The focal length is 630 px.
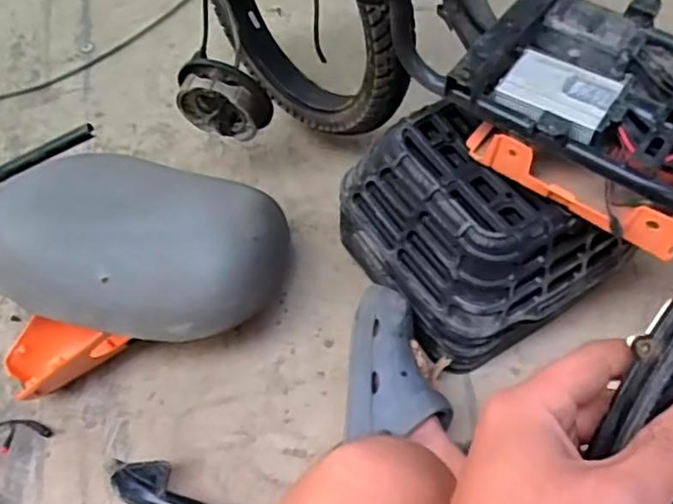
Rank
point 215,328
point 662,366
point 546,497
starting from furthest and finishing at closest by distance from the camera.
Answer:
1. point 215,328
2. point 662,366
3. point 546,497

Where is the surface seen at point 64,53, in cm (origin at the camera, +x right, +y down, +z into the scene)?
(-46.6, -34.1, 106.2)

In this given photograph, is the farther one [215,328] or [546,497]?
[215,328]

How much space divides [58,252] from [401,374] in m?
0.385

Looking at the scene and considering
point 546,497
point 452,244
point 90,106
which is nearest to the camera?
point 546,497

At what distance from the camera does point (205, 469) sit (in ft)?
2.328

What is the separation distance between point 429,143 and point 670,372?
45.2cm

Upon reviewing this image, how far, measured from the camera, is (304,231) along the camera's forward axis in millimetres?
870

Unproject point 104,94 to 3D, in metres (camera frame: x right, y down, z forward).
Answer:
(-0.377, -0.257, 1.011)

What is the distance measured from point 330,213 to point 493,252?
0.320m

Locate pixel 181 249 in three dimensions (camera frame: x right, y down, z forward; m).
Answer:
(-0.168, -0.002, 0.676)

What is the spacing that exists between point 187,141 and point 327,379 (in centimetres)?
43.8

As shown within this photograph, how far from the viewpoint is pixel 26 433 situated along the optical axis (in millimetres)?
712

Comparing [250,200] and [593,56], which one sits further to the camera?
[250,200]

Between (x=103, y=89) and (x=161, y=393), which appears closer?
(x=161, y=393)

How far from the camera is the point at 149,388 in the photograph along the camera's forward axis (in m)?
0.756

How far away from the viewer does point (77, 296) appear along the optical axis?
668 millimetres

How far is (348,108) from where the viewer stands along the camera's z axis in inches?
32.19

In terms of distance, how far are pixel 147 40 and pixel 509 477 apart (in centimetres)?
103.7

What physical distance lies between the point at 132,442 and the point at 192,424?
0.234ft

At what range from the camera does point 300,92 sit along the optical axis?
91.1cm

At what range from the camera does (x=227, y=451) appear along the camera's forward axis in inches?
28.28

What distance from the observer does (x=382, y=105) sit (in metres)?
0.769
